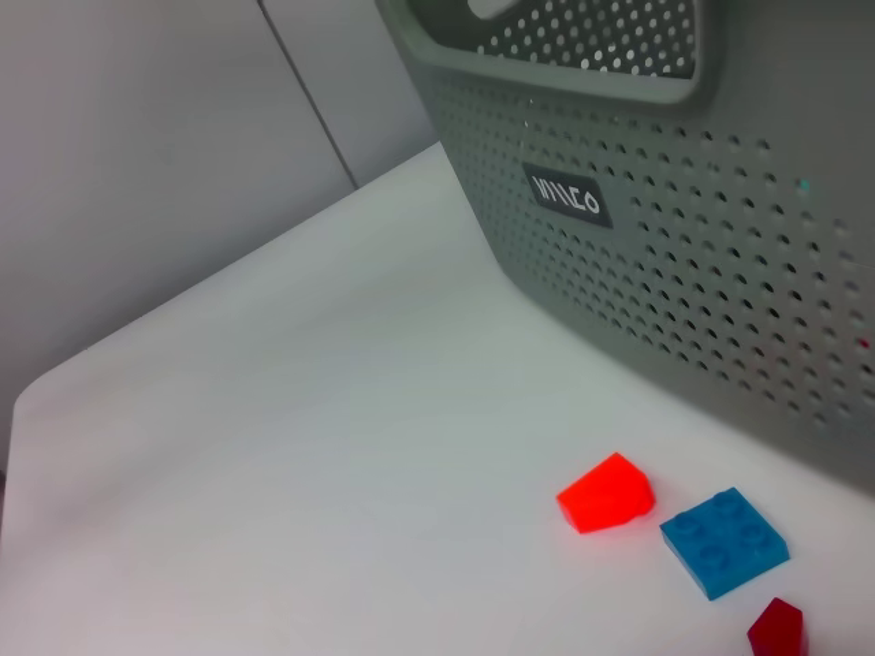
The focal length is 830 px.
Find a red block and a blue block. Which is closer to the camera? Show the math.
Red block: pixel (611, 495), depth ≈ 31.5 cm
Blue block: pixel (725, 543), depth ≈ 28.4 cm
Depths: 28.4 < 31.5
Answer: blue block
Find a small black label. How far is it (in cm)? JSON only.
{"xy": [569, 194], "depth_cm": 31.7}
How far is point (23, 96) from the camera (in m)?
0.612
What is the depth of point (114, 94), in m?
0.635
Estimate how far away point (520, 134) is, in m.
0.325
